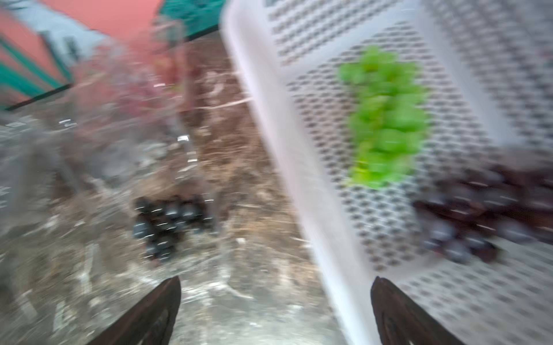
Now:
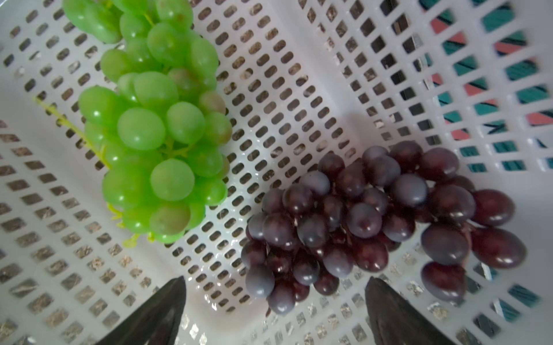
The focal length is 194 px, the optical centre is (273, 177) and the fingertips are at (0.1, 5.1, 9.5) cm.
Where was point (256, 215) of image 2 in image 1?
[423, 197]
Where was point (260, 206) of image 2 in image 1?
[423, 194]
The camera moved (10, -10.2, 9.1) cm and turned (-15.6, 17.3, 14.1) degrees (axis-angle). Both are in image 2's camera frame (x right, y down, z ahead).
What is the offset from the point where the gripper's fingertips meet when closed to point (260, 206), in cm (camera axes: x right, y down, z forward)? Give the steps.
Match in image 1: (423, 194)
Lens distortion: small
Without the rotation = (423, 194) rotated by (15.6, -17.3, -14.1) degrees = (342, 116)
Shift in y = 116 − 206 = -90 px
Pixels from centre = 116 − 177 = -61 px
Depth = (focal length × move down − pixels from centre × move ahead) / shift = (194 × (-10.2) − (-61) × 9.1) / (-90) = (-1978.8 − (-555.1)) / (-90) = -1423.7 / (-90) = 15.8 cm
Right of the camera ≈ -1.1 cm
Down from the camera ≈ 2.2 cm
From the fingertips = (right, down, depth) − fingertips = (-1.1, 2.2, 15.8) − (0.1, 5.1, 9.5) = (-1.2, -2.9, 6.3) cm
If I closed now, would that point be between the fingertips? no
